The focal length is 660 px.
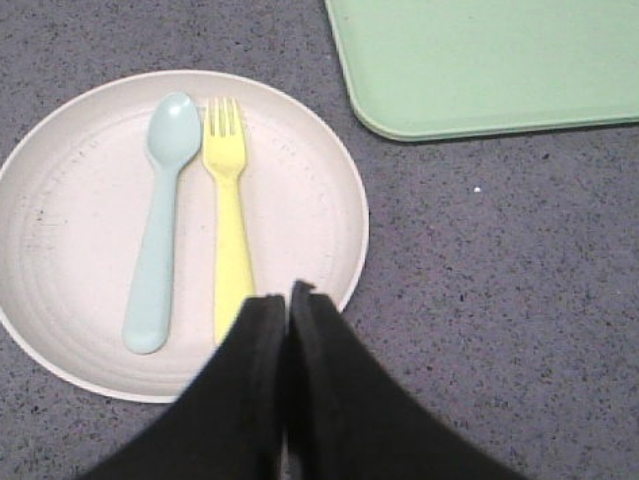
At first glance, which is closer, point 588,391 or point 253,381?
point 253,381

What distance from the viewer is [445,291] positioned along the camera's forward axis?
1.202ft

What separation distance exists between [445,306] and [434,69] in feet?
0.557

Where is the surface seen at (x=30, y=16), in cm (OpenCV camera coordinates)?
(-19.8, -15.2, 43.7)

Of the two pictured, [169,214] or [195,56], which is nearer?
[169,214]

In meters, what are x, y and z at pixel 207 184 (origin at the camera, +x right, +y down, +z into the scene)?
(-0.066, -0.033, 0.387)

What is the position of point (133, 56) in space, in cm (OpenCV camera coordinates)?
(-12.5, -12.3, 43.0)

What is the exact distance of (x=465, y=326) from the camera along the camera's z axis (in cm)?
35.7

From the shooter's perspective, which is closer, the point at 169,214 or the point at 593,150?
the point at 169,214

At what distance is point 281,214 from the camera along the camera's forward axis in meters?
0.380

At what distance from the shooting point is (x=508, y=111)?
428mm

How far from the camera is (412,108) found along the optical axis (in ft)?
1.391

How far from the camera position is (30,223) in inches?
13.92

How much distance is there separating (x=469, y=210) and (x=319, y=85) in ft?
0.417

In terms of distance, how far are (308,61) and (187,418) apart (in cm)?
38.9

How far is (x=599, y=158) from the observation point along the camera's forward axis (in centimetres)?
41.9

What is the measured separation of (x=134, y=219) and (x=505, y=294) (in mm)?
209

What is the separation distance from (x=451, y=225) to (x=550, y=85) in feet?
0.438

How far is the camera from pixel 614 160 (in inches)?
16.50

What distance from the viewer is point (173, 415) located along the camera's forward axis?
0.080 metres

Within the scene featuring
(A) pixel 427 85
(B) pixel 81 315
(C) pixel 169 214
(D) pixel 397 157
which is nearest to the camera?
(B) pixel 81 315

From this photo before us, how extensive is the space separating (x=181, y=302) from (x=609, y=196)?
0.847ft

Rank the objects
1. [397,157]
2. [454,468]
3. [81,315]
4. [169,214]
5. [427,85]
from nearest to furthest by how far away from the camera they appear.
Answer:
[454,468] → [81,315] → [169,214] → [397,157] → [427,85]
